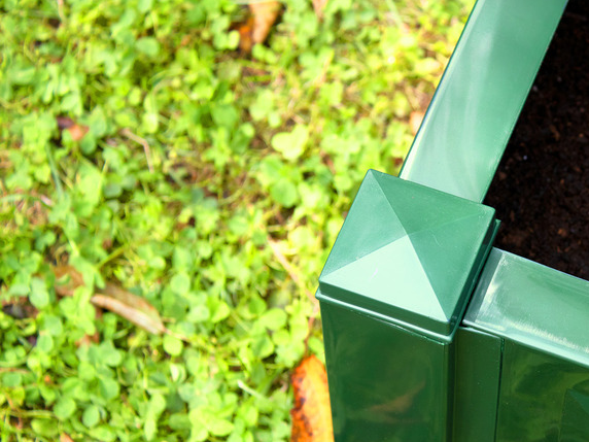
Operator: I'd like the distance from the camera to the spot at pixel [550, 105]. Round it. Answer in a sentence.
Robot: The range from the camera to the spot at pixel [550, 105] is 0.68 metres.
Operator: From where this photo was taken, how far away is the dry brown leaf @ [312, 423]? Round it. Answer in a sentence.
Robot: The dry brown leaf @ [312, 423] lies at roughly 0.76 metres from the camera.
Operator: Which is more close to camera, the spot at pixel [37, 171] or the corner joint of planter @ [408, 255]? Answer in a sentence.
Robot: Between the spot at pixel [37, 171] and the corner joint of planter @ [408, 255], the one closer to the camera is the corner joint of planter @ [408, 255].
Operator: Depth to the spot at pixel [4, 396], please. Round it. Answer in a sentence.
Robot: The depth of the spot at pixel [4, 396] is 0.78 metres.
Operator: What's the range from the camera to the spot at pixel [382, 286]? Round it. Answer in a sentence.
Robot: From the lens, the spot at pixel [382, 286] is about 0.50 metres away.
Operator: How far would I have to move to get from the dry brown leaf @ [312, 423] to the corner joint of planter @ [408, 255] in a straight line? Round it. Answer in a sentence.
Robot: Going straight from the dry brown leaf @ [312, 423] to the corner joint of planter @ [408, 255] covers 0.28 metres.
